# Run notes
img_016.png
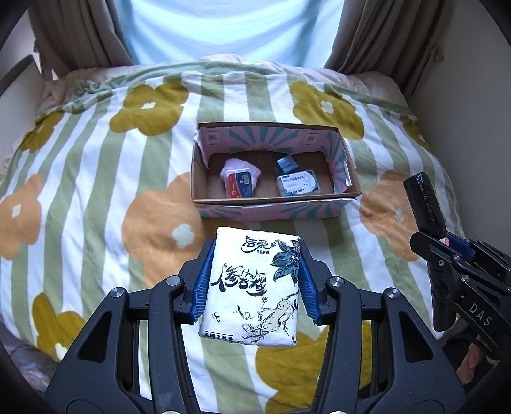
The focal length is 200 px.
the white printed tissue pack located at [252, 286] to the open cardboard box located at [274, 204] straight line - 247mm
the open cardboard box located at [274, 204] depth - 331mm
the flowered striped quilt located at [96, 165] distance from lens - 384mm
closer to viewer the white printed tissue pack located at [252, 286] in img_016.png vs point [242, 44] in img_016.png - The white printed tissue pack located at [252, 286] in img_016.png
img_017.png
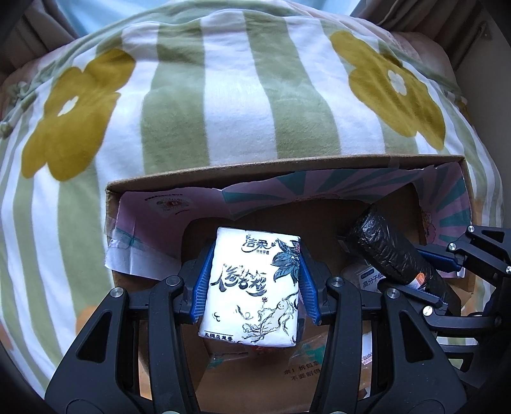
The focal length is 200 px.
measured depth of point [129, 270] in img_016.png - 307mm
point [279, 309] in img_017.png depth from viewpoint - 82mm
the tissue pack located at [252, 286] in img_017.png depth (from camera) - 87mm
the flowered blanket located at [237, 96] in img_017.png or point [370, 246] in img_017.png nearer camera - Point [370, 246] in img_017.png
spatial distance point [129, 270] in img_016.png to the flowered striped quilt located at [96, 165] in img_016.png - 292mm
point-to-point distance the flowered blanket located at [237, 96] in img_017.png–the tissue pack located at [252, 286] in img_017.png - 186mm
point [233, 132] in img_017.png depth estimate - 185mm
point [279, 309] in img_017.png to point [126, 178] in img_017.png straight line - 189mm
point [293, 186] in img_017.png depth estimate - 127mm
